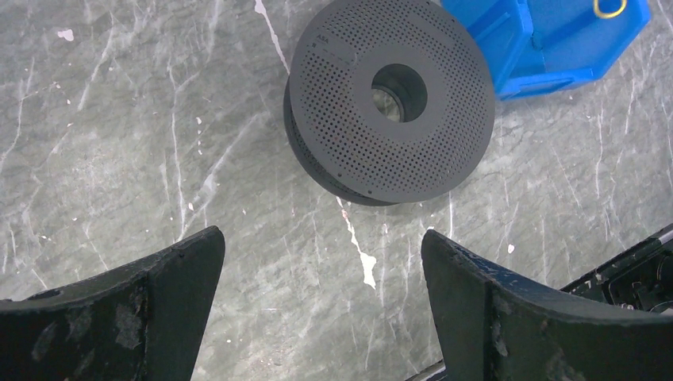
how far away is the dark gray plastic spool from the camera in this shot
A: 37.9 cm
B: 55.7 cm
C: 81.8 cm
A
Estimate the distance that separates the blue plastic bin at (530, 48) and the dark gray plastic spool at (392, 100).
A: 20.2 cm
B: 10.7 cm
A
